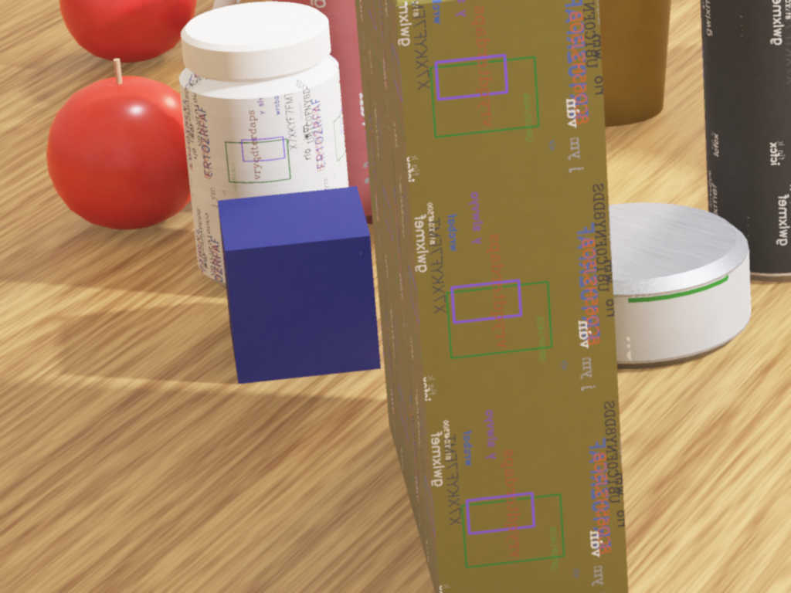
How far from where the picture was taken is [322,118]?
4.091ft

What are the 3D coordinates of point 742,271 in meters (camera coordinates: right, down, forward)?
(0.127, -0.009, 1.186)

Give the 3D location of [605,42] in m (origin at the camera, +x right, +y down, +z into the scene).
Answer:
(0.090, -0.110, 1.400)

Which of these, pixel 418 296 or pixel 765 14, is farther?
pixel 765 14

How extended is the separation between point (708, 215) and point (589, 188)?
0.260 meters

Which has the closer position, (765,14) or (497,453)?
(497,453)

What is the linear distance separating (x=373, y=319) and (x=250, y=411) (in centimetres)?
5.8

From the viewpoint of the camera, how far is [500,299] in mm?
974

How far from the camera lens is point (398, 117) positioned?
0.966 m

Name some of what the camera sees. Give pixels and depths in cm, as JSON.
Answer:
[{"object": "cube", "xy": [299, 284], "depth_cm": 117.9}]

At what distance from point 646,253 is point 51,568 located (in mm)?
261

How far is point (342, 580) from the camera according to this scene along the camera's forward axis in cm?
104.1

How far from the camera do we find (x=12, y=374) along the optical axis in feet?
3.983

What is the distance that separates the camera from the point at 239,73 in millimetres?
1231

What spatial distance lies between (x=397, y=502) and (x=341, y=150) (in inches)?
8.49

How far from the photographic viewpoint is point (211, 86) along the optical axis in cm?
123.9

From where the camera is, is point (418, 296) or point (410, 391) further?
point (410, 391)

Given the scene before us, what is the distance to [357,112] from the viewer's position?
1.307 metres
